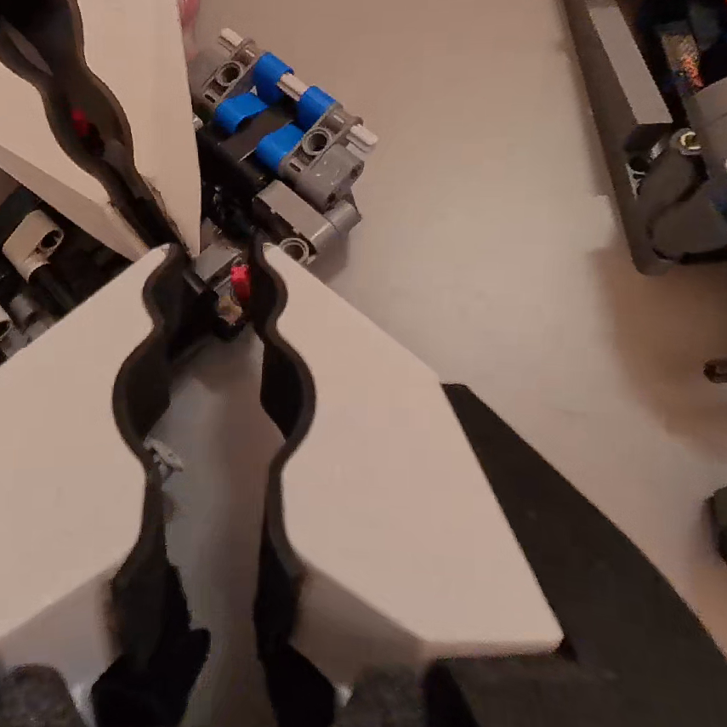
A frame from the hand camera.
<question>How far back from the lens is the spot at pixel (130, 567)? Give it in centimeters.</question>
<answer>6.8 centimeters</answer>
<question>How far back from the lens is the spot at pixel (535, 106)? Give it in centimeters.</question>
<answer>20.0 centimeters</answer>
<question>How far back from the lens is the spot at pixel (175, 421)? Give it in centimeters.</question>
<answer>16.4 centimeters</answer>
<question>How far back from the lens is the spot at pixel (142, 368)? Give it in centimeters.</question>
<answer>9.6 centimeters</answer>
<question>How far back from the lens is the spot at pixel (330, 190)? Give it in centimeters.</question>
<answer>16.4 centimeters</answer>
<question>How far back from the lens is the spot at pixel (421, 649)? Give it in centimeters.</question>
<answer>6.7 centimeters</answer>
